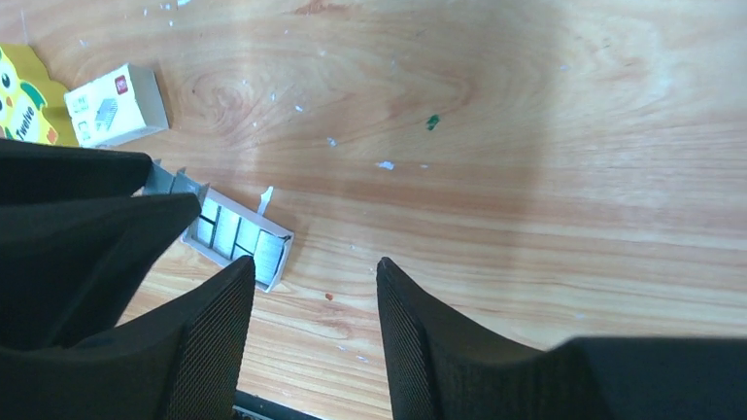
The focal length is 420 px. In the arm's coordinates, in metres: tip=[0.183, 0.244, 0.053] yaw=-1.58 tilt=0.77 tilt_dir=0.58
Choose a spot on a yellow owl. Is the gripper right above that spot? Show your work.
Yellow owl: pixel (21, 100)
Spot straight below the gripper: (362, 234)
Error right in the picture ≈ -0.209 m
Error up in the picture ≈ 0.057 m
Picture right, in the arm's axes = (cos(yaw), sin(yaw)) = (cos(-1.58), sin(-1.58)) = (-0.009, -1.000)
Picture up, in the arm's axes = (-sin(yaw), cos(yaw)) = (1.000, -0.009)
Move = error right * picture right + error up * picture up = -0.209 * (-0.009, -1.000) + 0.057 * (1.000, -0.009) = (0.059, 0.208) m
New position = tip + move = (0.183, 0.244) + (0.059, 0.208) = (0.242, 0.452) m
Length of the move = sqrt(0.059^2 + 0.208^2) = 0.216 m
Lined up (within 0.02 m)? 0.216 >= 0.02, so no
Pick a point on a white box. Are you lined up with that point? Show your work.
White box: pixel (116, 110)
Spot straight below the gripper: (362, 234)
Error right in the picture ≈ -0.129 m
Error up in the picture ≈ 0.052 m
Picture right, in the arm's axes = (cos(yaw), sin(yaw)) = (cos(-1.58), sin(-1.58)) = (-0.009, -1.000)
Picture up, in the arm's axes = (-sin(yaw), cos(yaw)) = (1.000, -0.009)
Move = error right * picture right + error up * picture up = -0.129 * (-0.009, -1.000) + 0.052 * (1.000, -0.009) = (0.053, 0.129) m
New position = tip + move = (0.183, 0.244) + (0.053, 0.129) = (0.236, 0.373) m
Length of the move = sqrt(0.053^2 + 0.129^2) = 0.139 m
Lined up (within 0.02 m)? 0.139 >= 0.02, so no
